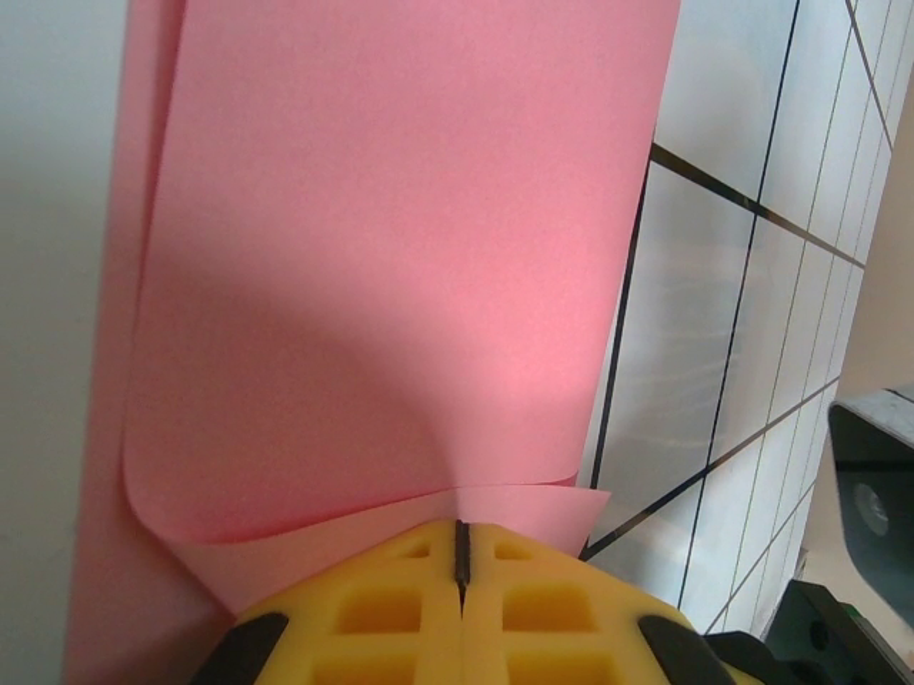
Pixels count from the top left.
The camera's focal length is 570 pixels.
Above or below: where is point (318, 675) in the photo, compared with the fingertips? Below
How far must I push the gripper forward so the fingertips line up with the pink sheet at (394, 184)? Approximately 0.7 cm
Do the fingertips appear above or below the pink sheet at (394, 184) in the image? Below
